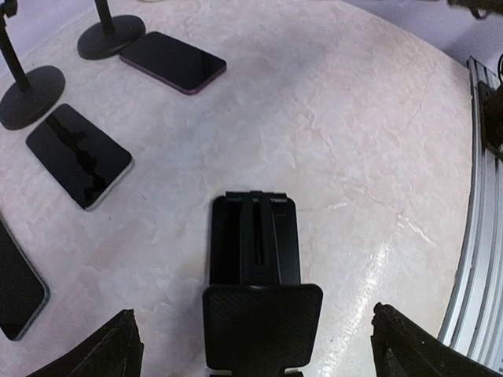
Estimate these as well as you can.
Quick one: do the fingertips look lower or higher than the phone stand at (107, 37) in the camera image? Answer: Lower
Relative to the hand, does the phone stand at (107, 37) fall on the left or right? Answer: left
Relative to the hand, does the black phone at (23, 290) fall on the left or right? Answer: left
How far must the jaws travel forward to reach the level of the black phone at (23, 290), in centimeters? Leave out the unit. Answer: 5.6
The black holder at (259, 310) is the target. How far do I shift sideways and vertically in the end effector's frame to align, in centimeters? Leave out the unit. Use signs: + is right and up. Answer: 0.3, -3.8
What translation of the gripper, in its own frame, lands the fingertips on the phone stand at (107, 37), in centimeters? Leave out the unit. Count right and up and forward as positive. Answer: -21.6, 14.4, 33.7
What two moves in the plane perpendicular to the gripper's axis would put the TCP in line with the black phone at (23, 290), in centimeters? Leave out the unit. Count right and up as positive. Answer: -20.2, -7.1
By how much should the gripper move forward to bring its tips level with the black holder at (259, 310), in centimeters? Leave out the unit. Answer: 3.8
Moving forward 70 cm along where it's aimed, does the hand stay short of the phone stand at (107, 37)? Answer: No
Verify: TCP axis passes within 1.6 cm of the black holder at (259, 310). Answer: No
